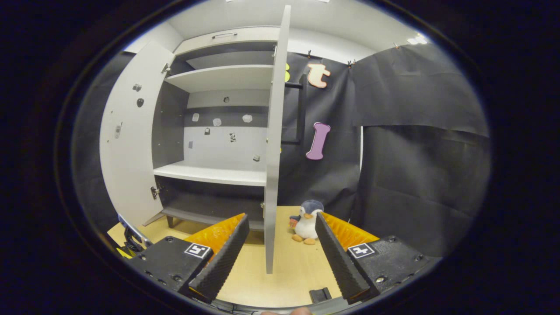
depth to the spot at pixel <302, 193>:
94.5 cm
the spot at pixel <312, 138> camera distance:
88.6 cm
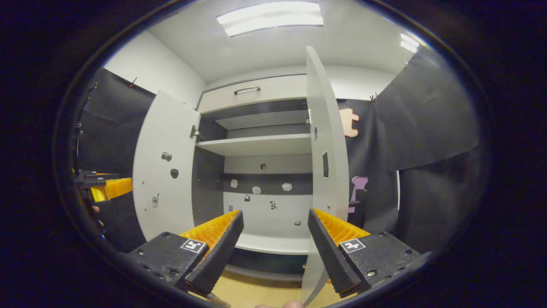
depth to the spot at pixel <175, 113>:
37.3 cm
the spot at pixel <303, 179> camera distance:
55.0 cm
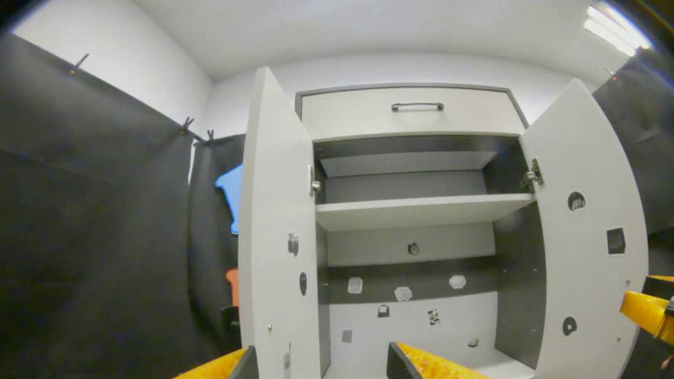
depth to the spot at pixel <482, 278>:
62.0 cm
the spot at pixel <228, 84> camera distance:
183.9 cm
